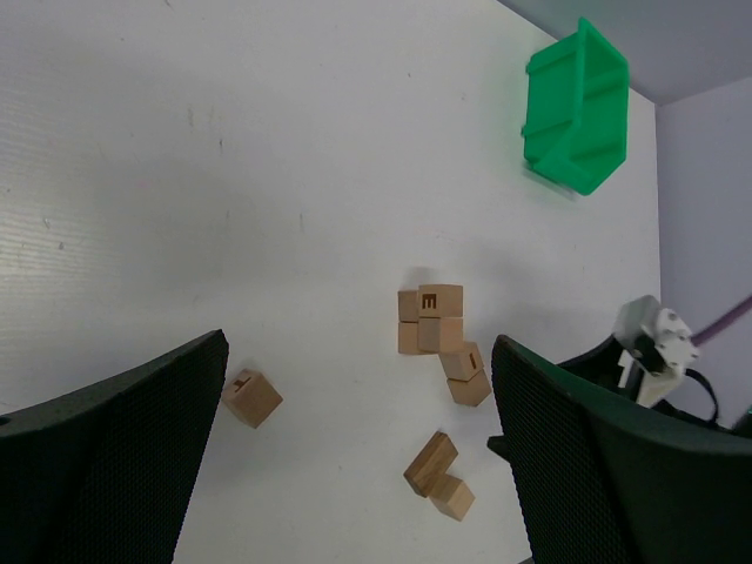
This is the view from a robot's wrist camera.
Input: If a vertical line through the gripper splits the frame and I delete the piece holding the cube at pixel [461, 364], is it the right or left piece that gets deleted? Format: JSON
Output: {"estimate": "right"}
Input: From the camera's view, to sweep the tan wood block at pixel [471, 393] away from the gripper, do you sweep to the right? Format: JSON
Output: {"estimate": "yes"}
